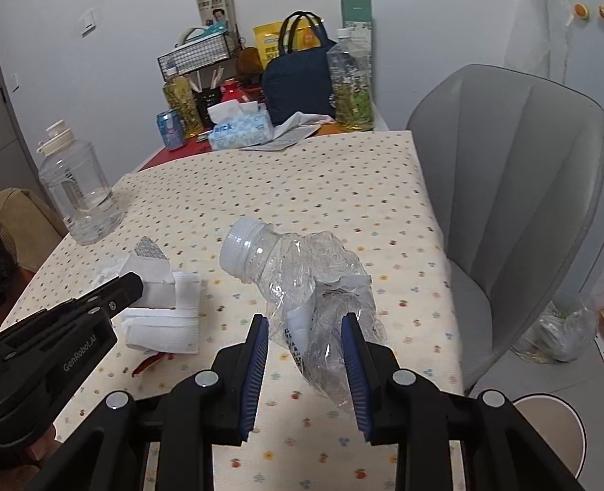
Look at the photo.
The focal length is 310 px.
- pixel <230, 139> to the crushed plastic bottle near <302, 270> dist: 57.3 centimeters.
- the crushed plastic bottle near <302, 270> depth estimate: 13.4 centimeters.
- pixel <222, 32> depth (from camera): 74.5 centimeters.
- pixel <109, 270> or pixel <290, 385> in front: Pixel <290, 385>.
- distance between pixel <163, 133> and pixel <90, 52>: 75.0 centimeters.
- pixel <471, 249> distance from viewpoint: 62.9 centimeters.
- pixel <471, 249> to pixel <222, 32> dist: 93.1 centimeters.
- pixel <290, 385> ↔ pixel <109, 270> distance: 30.4 centimeters.
